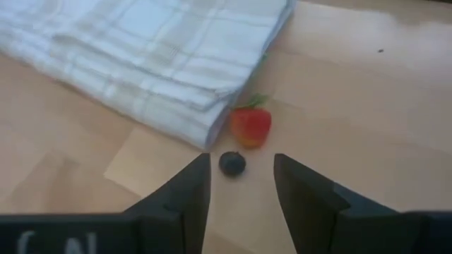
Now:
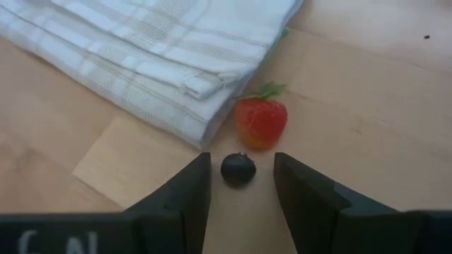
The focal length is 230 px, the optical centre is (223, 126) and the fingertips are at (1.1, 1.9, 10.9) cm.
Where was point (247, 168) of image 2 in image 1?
[239, 162]
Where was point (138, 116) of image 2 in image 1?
[153, 126]
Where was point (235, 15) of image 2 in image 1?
[225, 43]
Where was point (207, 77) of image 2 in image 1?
[207, 93]
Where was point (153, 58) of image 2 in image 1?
[163, 81]
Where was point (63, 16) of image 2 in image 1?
[89, 52]
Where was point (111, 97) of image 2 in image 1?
[131, 113]
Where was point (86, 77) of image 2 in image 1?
[111, 98]
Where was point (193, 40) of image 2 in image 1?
[194, 65]
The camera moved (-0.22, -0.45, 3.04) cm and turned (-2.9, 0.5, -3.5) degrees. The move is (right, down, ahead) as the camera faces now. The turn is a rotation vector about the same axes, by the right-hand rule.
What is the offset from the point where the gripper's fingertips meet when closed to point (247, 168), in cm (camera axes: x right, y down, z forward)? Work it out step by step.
Same point in image 1: (239, 162)
Lens distortion: small
With the camera's turn undone = (239, 162) rotated by (2.9, -0.5, 3.5) degrees = (235, 151)
Disparity in y = 151 - 168 = -17 px
Pixels from centre = 151 - 126 = 25 px
Depth = (focal length * move down - pixels from centre * move ahead) / disparity = (230 * (-0.45) - 25 * 3.04) / (-17) = (-103.5 - 76) / (-17) = -179.5 / (-17) = 10.6 cm
Right of the camera = (x - centre x) * depth / focal length = (247 - 223) * 10.6 / 230 = 1.1 cm
Down from the camera = (y - centre y) * depth / focal length = (168 - 126) * 10.6 / 230 = 1.9 cm
Offset = (right, down, depth) - fingertips = (1.1, 1.9, 10.6) - (1.1, 1.9, 10.9) = (0.0, 0.0, -0.3) cm
If I closed now, would that point be between the fingertips? yes
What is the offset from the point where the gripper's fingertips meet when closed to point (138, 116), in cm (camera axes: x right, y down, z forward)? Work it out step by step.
Same point in image 1: (153, 126)
Lens distortion: small
With the camera's turn undone = (153, 126) rotated by (2.9, -0.5, 3.5) degrees = (151, 110)
Disparity in x = 151 - 138 = 13 px
Pixels from centre = 151 - 223 = -72 px
Depth = (focal length * move right - pixels from centre * move ahead) / disparity = (230 * (-0.22) - (-72) * 3.04) / 13 = (-50.6 - (-218.88)) / 13 = 168.28 / 13 = 12.9 cm
Right of the camera = (x - centre x) * depth / focal length = (138 - 223) * 12.9 / 230 = -4.8 cm
Down from the camera = (y - centre y) * depth / focal length = (116 - 126) * 12.9 / 230 = -0.6 cm
Offset = (right, down, depth) - fingertips = (-4.8, -0.6, 12.9) - (1.1, 1.9, 10.9) = (-5.9, -2.5, 2.0) cm
If I closed now, would that point be between the fingertips? no
